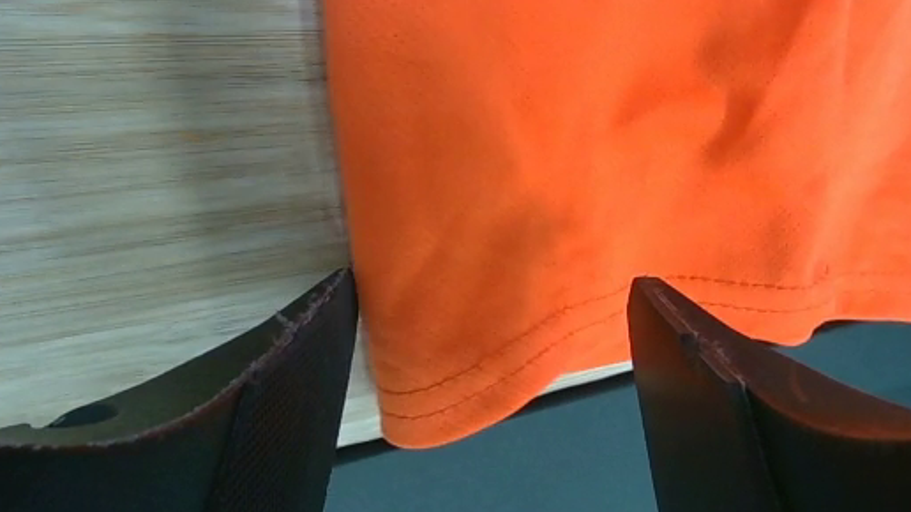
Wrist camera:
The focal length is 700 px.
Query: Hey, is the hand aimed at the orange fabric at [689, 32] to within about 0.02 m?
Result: nope
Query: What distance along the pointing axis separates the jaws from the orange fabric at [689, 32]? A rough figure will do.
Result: about 5 cm
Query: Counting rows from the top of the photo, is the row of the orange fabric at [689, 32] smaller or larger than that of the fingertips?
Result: smaller
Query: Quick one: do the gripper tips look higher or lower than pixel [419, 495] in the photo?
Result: higher
